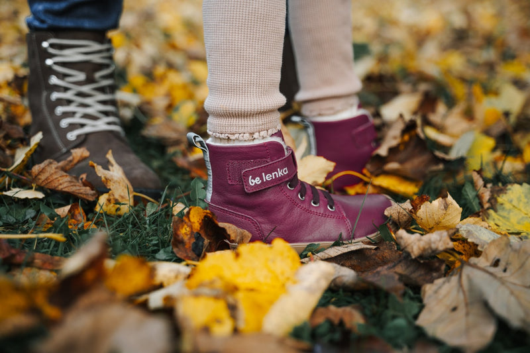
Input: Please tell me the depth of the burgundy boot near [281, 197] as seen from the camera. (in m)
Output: approximately 0.503 m
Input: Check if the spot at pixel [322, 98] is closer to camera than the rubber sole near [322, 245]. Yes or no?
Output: no
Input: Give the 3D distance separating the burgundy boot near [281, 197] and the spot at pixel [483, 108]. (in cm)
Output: approximately 43.8 cm
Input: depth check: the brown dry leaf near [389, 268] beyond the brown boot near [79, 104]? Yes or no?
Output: no
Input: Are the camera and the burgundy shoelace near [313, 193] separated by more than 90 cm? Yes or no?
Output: no
